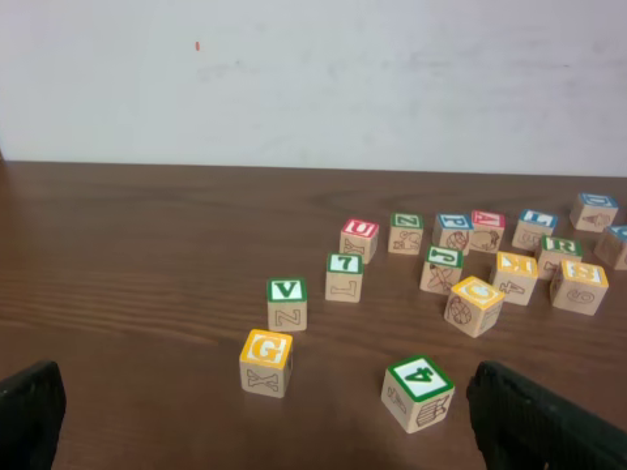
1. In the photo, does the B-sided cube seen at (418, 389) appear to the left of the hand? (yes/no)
No
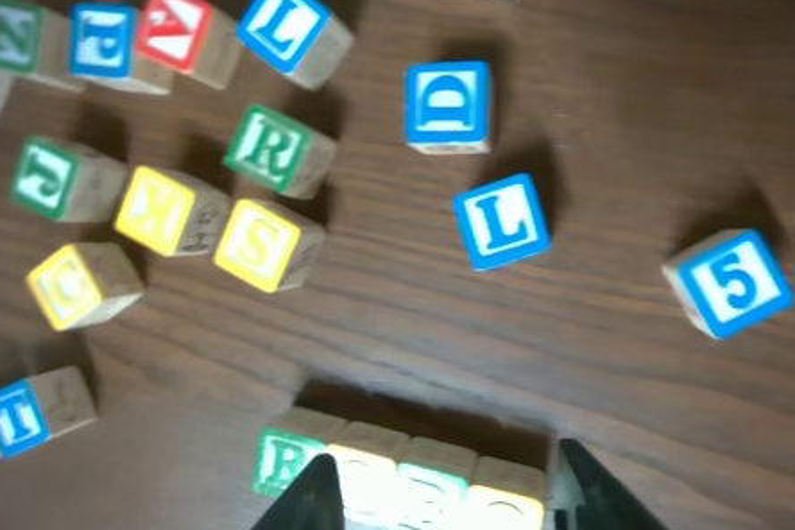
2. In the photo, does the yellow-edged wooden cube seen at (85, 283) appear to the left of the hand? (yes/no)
Yes
